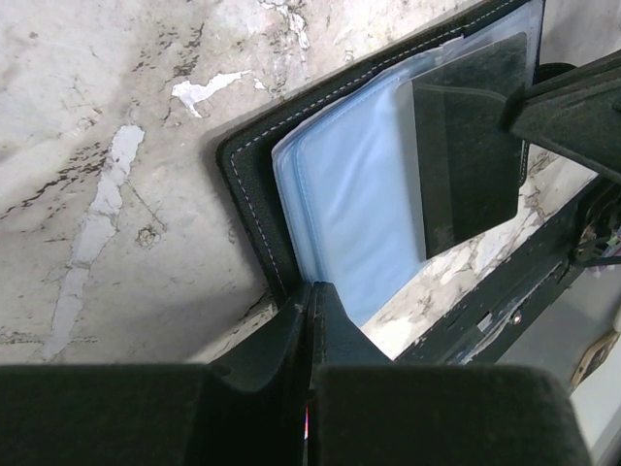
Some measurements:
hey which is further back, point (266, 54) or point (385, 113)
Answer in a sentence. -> The farther one is point (385, 113).
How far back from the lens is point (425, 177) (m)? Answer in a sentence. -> The depth is 0.160 metres.
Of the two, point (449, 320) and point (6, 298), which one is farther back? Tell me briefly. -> Point (449, 320).
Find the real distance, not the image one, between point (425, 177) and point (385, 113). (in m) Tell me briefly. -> 0.036 metres
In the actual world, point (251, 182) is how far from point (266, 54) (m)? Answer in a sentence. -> They're about 0.034 metres apart.
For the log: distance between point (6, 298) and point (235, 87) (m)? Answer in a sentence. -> I get 0.073 metres.
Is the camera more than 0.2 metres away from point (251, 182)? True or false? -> false
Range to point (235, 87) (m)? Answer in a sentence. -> It's 0.110 metres away.
